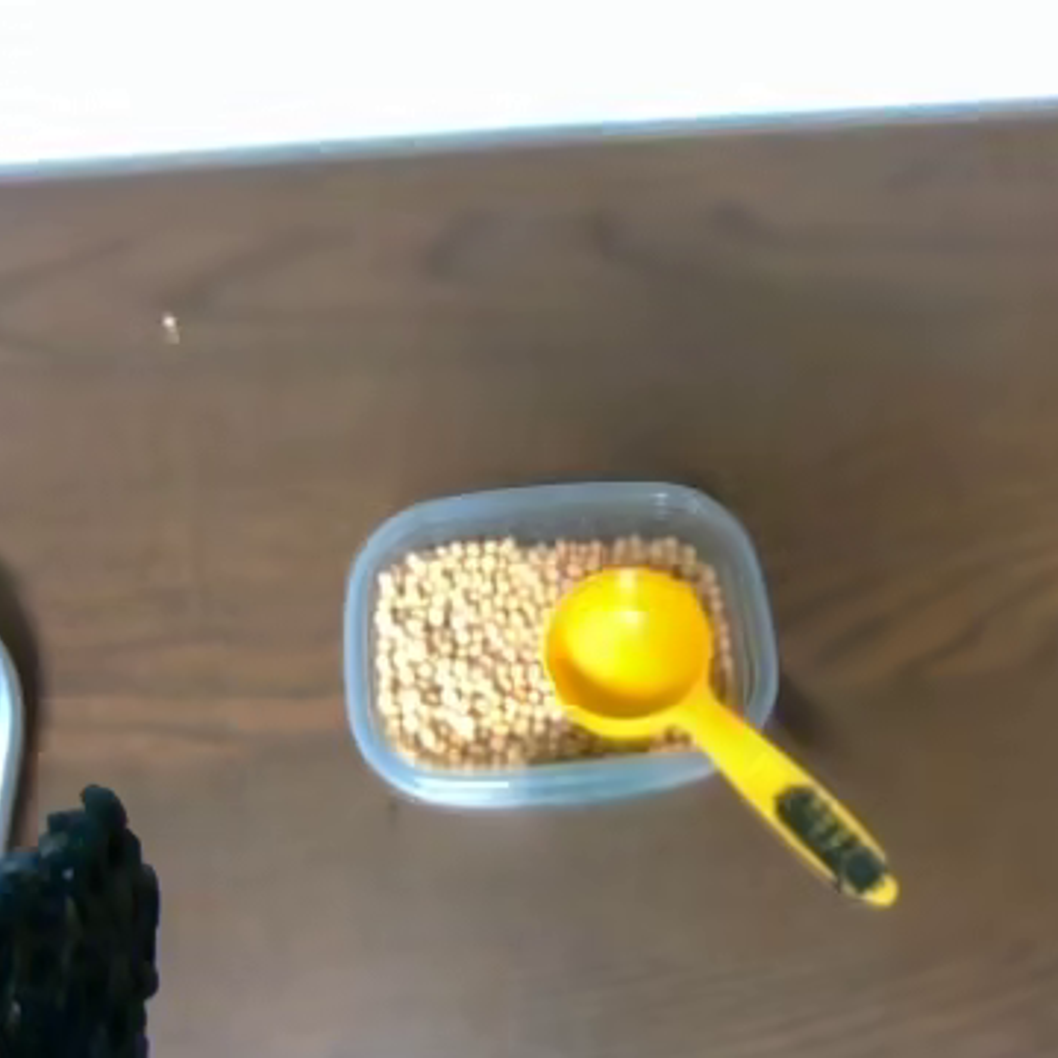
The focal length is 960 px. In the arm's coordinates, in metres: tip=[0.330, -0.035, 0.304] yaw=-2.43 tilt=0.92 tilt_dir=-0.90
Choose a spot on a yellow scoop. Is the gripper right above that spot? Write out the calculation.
Yellow scoop: pixel (633, 633)
Where the gripper would land: (555, 987)
Offset right in the picture ≈ 0.026 m
Offset up in the picture ≈ 0.123 m
Picture right, in the arm's axes = (cos(yaw), sin(yaw)) = (cos(-2.43), sin(-2.43)) = (-0.757, -0.653)
Picture up, in the arm's axes = (-sin(yaw), cos(yaw)) = (0.653, -0.757)
Move = offset right · picture right + offset up · picture up = 0.026 · (-0.757, -0.653) + 0.123 · (0.653, -0.757) = (0.061, -0.110) m
New position = tip + move = (0.330, -0.035) + (0.061, -0.110) = (0.391, -0.145) m
Length of the move = √(0.061² + (-0.110)²) = 0.126 m
Lined up (within 0.02 m)? 0.126 ≥ 0.02, so no
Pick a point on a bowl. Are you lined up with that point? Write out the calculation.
Bowl: pixel (598, 509)
Where the gripper would land: (555, 987)
Offset right in the picture ≈ 0.011 m
Offset up in the picture ≈ 0.172 m
Picture right, in the arm's axes = (cos(yaw), sin(yaw)) = (cos(-2.43), sin(-2.43)) = (-0.757, -0.653)
Picture up, in the arm's axes = (-sin(yaw), cos(yaw)) = (0.653, -0.757)
Move = offset right · picture right + offset up · picture up = 0.011 · (-0.757, -0.653) + 0.172 · (0.653, -0.757) = (0.104, -0.137) m
New position = tip + move = (0.330, -0.035) + (0.104, -0.137) = (0.434, -0.172) m
Length of the move = √(0.104² + (-0.137)²) = 0.172 m
Lined up (within 0.02 m)? 0.172 ≥ 0.02, so no
